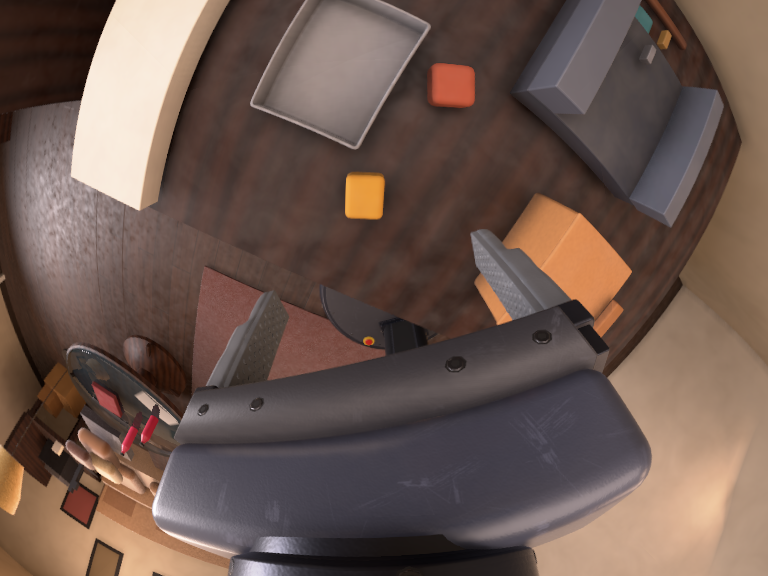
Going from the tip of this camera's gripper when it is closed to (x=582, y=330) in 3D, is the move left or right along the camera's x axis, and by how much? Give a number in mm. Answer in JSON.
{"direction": "right", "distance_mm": 63}

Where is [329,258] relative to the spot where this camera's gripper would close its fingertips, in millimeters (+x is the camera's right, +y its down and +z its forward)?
(-62, -31, 199)

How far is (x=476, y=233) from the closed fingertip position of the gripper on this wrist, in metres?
0.059

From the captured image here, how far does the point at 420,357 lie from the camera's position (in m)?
0.065

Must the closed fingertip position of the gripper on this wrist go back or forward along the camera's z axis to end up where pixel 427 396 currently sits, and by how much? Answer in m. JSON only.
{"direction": "back", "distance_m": 0.100}

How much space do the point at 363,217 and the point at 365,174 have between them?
0.046 metres

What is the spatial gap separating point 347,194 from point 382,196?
3.6 centimetres

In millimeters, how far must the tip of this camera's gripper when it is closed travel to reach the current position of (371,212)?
159

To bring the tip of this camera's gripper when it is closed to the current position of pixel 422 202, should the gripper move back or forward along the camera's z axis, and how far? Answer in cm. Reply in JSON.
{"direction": "forward", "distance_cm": 16.8}

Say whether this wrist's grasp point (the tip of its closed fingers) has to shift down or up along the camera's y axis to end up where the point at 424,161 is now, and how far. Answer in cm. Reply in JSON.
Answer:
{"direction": "up", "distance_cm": 13.4}

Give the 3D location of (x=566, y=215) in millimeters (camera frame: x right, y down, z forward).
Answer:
(189, -75, 254)

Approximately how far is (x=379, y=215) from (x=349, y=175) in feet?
0.173

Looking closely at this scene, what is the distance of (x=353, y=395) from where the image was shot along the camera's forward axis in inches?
2.41

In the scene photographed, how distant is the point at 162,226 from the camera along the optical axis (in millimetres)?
1163

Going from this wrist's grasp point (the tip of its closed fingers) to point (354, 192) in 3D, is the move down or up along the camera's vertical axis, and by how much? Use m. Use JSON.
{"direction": "up", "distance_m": 0.092}

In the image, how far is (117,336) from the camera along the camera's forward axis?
1525mm

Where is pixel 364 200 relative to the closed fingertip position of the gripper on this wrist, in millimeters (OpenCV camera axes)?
(-14, -84, 135)

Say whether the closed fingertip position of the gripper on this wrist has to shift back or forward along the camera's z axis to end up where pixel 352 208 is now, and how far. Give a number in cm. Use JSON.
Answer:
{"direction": "forward", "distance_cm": 13.8}

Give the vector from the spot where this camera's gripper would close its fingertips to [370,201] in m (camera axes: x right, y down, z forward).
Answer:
(-0.008, -0.083, 0.135)

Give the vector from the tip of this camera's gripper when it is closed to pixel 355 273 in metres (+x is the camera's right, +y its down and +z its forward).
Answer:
(-0.030, -0.012, 0.211)
